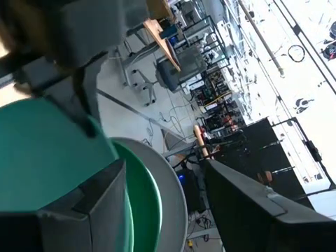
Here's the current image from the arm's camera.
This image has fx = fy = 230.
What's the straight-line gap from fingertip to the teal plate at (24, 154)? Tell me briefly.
Roughly 181 millimeters.

